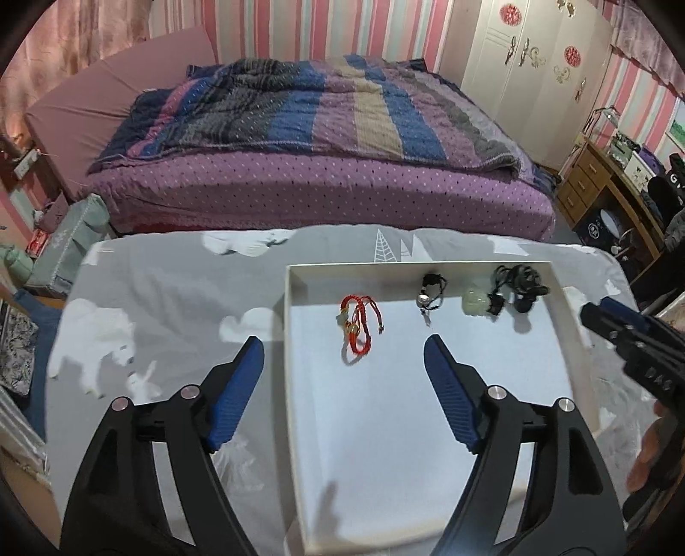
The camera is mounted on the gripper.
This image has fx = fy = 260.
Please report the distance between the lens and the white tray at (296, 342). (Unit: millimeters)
222mm.
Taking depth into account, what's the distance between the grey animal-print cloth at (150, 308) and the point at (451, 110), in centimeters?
150.9cm.
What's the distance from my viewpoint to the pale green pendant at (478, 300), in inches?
10.0in.
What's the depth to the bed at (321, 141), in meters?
0.830m.
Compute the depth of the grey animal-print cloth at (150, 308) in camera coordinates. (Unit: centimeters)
21.8cm.
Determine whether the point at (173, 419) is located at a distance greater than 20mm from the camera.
Yes.
